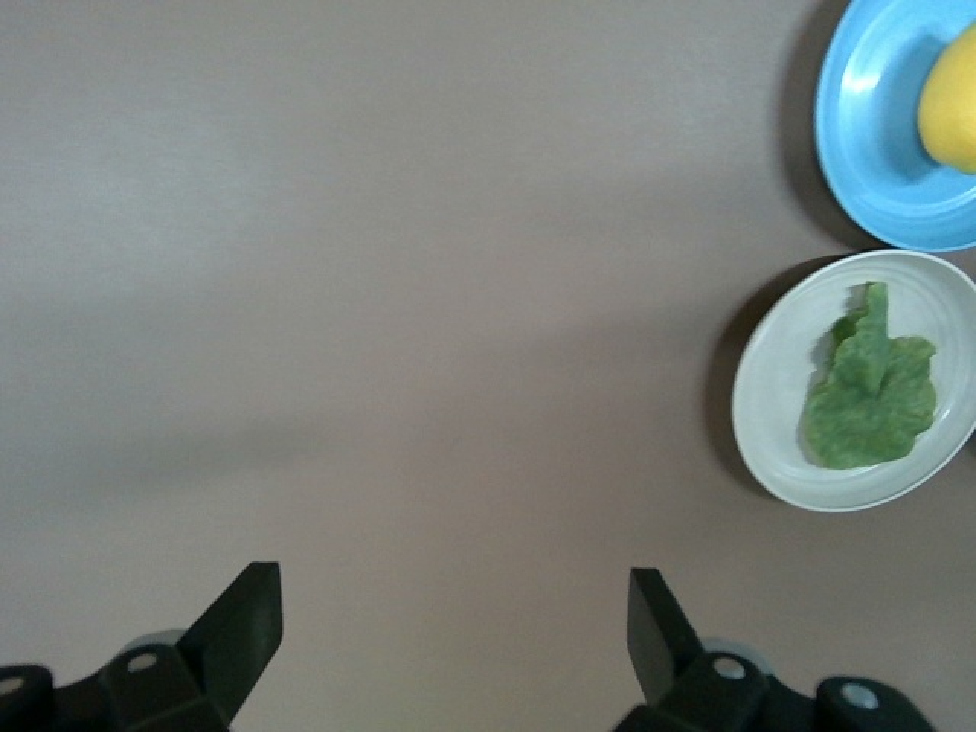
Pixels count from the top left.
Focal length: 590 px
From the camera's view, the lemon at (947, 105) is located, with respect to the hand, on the right.
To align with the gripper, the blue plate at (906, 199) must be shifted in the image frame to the left.
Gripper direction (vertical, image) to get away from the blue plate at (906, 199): down.
